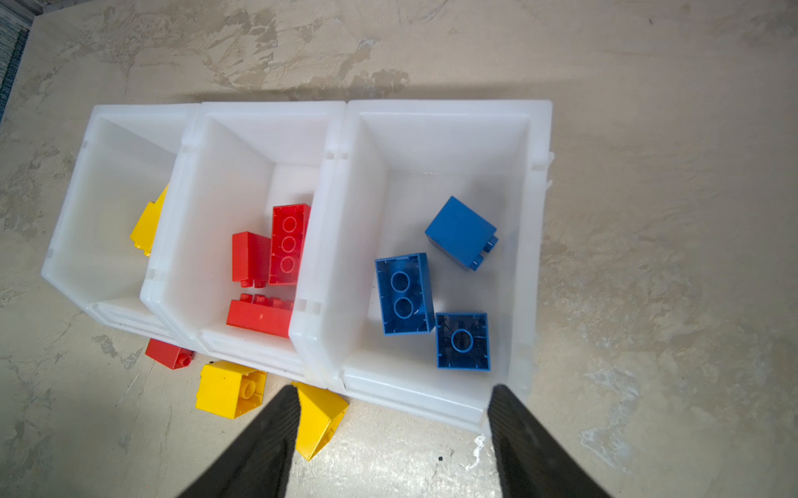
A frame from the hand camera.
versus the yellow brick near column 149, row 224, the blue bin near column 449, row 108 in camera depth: closer
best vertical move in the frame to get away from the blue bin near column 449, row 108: down
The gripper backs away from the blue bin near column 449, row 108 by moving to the left.
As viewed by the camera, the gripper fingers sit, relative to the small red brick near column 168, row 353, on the right.
